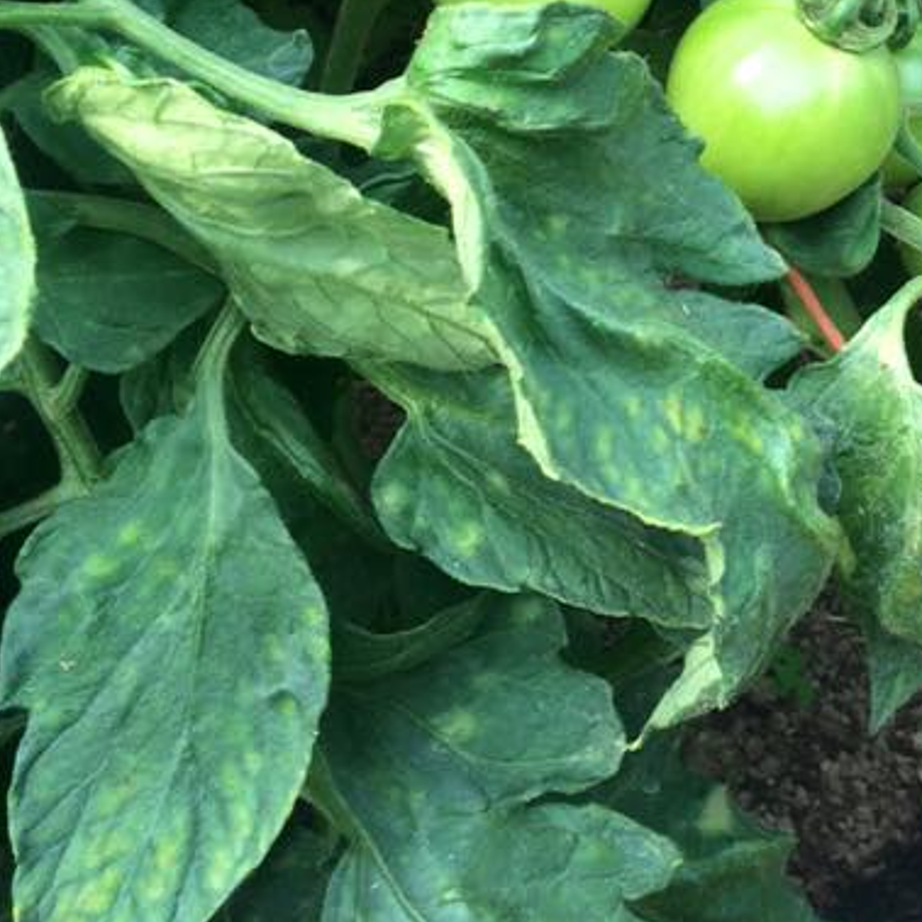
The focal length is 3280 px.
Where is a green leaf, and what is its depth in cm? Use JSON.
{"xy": [620, 308], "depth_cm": 76.9}
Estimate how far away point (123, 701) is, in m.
0.795
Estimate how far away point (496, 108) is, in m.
0.749
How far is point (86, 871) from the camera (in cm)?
78.1
